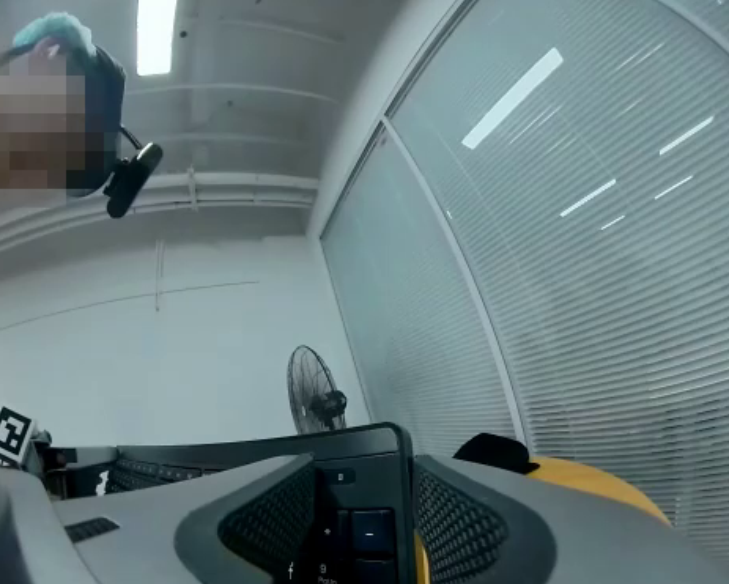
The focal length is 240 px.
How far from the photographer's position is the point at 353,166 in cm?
143.3

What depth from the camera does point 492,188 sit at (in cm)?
73.3

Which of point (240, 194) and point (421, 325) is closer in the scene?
point (421, 325)

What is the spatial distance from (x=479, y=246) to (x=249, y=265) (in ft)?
5.712

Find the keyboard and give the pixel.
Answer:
[345,578]

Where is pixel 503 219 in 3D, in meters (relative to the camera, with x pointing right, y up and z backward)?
(0.442, 0.246, -0.708)

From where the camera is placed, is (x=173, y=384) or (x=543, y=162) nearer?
(x=543, y=162)

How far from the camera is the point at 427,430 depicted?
1018 millimetres

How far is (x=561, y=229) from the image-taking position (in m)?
0.553

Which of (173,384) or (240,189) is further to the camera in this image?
(240,189)

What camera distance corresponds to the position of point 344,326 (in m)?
1.725

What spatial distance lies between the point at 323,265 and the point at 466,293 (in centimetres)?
133.3

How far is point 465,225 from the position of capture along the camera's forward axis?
839mm

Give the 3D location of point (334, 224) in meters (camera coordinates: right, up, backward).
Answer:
(-0.220, 0.505, -1.768)

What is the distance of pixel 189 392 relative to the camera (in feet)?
4.104

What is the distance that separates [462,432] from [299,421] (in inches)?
36.31

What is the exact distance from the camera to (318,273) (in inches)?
80.03

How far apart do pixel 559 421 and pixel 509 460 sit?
216 mm
